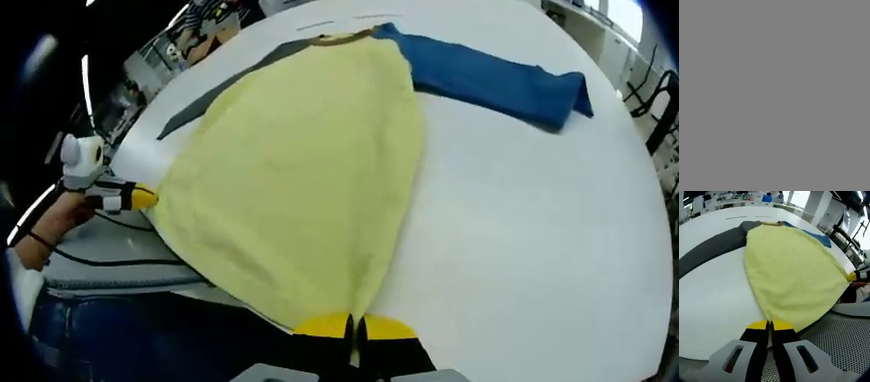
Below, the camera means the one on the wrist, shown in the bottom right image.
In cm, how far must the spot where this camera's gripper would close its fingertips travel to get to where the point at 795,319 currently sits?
4.7

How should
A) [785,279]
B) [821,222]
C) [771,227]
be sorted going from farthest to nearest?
[821,222] > [771,227] > [785,279]

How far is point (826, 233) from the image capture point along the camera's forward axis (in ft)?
6.043

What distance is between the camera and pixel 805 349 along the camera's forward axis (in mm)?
51

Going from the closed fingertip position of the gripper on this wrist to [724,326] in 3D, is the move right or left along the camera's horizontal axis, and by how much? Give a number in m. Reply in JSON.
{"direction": "left", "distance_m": 0.065}

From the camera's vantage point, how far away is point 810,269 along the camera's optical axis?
0.207 m

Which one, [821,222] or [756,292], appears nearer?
[756,292]

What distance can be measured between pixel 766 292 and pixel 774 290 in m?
0.015

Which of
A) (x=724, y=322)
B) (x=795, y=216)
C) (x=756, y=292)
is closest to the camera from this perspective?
(x=724, y=322)

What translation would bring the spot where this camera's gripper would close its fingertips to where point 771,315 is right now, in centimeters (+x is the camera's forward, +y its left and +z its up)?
(0.1, -0.6, 0.2)

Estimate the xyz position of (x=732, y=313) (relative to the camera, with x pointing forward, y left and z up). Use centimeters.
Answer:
(11.5, 6.4, -4.3)

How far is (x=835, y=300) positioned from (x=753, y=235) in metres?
0.300

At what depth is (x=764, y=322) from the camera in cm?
9.9

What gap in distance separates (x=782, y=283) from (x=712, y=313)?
137mm

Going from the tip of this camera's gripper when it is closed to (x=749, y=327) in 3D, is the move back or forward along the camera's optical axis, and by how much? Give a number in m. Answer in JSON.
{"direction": "back", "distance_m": 0.039}

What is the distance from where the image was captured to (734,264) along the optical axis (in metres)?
0.161

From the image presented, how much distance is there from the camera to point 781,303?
138mm

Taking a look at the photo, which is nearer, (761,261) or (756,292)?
(756,292)

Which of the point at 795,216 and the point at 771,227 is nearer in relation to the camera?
the point at 771,227

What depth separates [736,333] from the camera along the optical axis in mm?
102

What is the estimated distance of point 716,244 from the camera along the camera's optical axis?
18.2 cm

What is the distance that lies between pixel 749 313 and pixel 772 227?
1.091ft

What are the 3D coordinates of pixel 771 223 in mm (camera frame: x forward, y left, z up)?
(314, 7, 293)

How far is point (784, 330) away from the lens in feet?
0.276

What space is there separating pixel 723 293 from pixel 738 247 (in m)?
0.133

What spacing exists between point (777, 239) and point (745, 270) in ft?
0.530

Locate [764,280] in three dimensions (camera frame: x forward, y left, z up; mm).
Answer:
(153, 18, 11)
